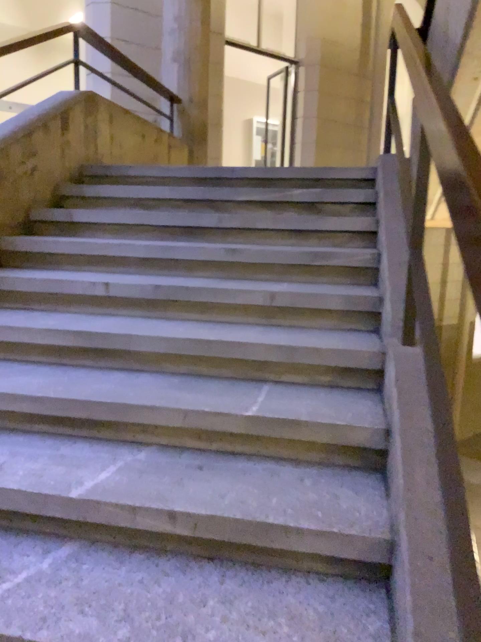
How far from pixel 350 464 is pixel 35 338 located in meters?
1.29

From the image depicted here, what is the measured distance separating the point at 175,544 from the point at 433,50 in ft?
7.85

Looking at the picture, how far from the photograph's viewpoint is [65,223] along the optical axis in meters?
2.91

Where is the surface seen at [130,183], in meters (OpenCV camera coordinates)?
(-0.68, -0.82, 3.36)

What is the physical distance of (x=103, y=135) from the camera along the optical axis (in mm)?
3984

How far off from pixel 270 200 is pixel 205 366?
1.34m

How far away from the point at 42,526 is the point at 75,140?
277cm

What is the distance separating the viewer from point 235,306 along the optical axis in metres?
2.34

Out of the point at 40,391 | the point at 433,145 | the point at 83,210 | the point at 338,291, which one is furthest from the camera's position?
the point at 83,210

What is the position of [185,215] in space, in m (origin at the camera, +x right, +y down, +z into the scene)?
(-0.29, -0.53, 2.91)

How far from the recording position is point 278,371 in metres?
2.00

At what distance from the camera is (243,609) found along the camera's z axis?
1.24 m

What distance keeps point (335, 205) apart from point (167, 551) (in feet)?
6.73

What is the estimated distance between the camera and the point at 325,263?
100 inches

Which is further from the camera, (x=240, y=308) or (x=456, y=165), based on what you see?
(x=240, y=308)

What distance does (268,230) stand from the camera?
286cm

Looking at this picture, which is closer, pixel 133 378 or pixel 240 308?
pixel 133 378

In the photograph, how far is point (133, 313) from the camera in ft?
7.54

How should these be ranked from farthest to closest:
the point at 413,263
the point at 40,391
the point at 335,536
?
the point at 40,391, the point at 413,263, the point at 335,536

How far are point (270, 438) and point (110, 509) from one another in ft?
1.72

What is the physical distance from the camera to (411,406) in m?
1.54

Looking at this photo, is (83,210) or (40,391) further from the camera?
(83,210)

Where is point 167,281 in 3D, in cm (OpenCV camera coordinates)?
(-31, -15, 236)
